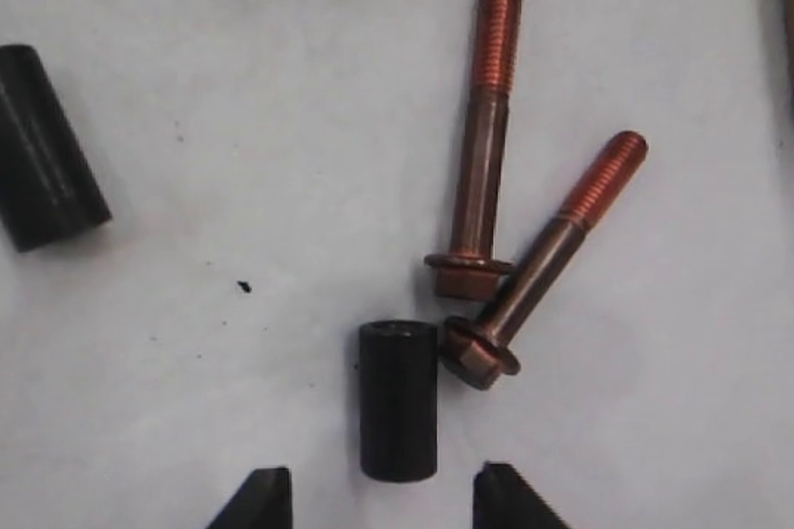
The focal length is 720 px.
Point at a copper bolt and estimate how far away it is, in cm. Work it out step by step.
Location: (467, 270)
Edges: (466, 298), (479, 0)
Size in the image = √((479 - 466)² + (298 - 0)²) = 298 px
Real size ≈ 7.0 cm
Distance from the camera = focal length · real size / size in the image = 720 · 7.0 / 298 = 16.9 cm
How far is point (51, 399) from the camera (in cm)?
15.4
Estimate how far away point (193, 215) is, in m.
0.158
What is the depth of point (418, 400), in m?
0.161
